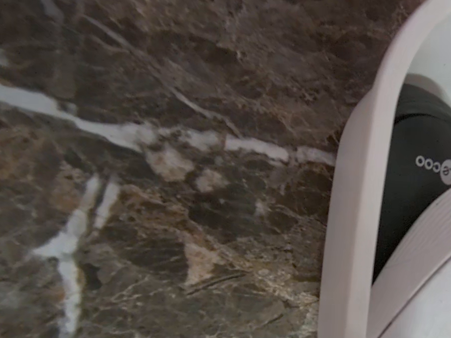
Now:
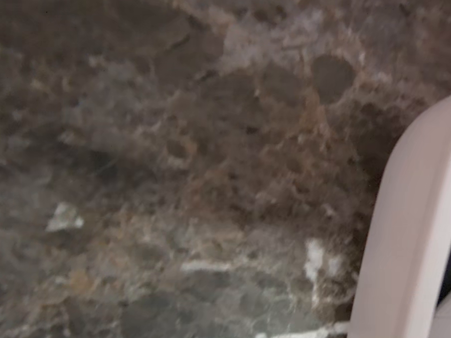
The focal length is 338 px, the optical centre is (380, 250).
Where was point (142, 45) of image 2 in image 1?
[248, 326]
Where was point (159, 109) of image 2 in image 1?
out of view
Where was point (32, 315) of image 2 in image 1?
out of view
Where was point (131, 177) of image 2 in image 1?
out of view
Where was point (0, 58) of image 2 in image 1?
out of view
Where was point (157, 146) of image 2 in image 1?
out of view
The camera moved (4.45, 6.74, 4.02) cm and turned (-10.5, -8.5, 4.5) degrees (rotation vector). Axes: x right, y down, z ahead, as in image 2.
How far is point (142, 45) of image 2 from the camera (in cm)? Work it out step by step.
In image 1: (248, 326)
Lens distortion: small, but non-square pixels can throw off triangulation
Depth by eye ≈ 10.7 cm
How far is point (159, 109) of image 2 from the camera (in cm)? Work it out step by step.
In image 1: out of view, so can't triangulate
Depth by eye ≈ 11.2 cm
